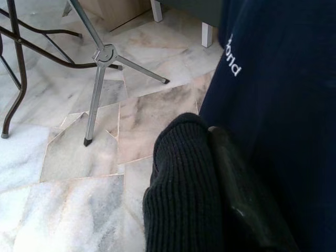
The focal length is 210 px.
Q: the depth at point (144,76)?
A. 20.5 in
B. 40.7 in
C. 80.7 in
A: B.
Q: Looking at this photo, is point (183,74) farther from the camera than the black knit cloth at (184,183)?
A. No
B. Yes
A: B.
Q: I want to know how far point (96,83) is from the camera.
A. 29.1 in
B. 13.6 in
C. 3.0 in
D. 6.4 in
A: A.
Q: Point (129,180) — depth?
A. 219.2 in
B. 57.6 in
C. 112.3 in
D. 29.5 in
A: D.
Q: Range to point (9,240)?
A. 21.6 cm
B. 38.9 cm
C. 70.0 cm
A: C.
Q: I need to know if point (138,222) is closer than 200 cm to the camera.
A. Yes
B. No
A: A.
